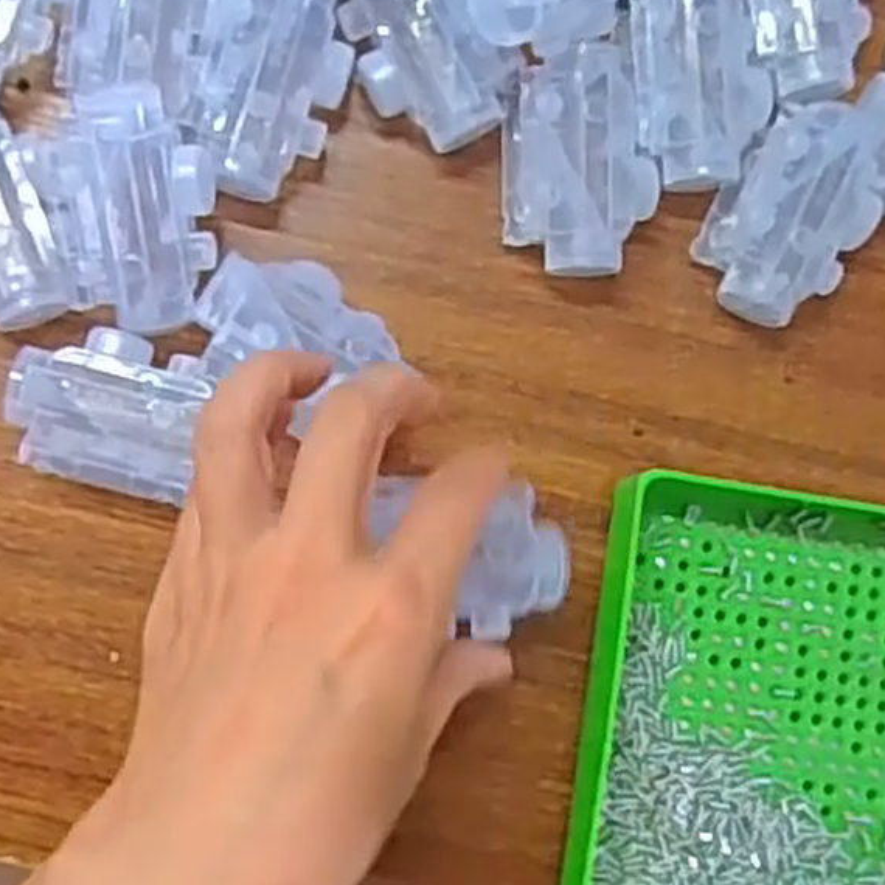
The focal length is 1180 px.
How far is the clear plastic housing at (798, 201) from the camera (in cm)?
38.0
